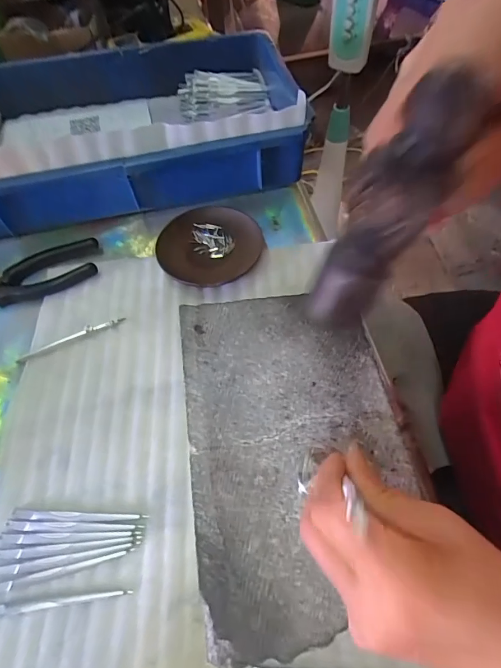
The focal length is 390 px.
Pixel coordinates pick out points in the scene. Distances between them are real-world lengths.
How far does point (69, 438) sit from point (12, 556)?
0.303 feet

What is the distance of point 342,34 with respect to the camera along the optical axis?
2.214 ft

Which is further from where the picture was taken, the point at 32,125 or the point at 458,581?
the point at 32,125

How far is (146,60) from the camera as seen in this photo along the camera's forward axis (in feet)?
1.938

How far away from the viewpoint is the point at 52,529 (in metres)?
0.305

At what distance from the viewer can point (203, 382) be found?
0.305 m

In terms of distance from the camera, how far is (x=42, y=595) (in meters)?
0.287

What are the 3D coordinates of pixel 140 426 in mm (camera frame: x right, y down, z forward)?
(-97, 81, 346)

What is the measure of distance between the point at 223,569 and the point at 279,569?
34 mm

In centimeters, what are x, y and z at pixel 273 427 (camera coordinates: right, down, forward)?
(1.6, 6.8, 28.5)

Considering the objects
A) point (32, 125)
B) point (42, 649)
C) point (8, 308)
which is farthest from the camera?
point (32, 125)

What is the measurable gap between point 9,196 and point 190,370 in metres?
0.293

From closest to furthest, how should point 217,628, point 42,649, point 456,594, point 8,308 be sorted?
point 456,594
point 217,628
point 42,649
point 8,308

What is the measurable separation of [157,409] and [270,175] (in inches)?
11.82

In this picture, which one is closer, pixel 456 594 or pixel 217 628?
pixel 456 594

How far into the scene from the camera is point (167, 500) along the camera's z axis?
1.027ft

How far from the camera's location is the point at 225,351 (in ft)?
1.041

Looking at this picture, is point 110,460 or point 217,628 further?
point 110,460

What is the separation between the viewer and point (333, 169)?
0.935 m

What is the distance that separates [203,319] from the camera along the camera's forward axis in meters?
0.333

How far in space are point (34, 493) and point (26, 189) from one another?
0.304 m

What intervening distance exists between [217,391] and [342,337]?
4.33 inches

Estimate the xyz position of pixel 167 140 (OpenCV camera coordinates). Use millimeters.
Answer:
(-88, -207, 419)
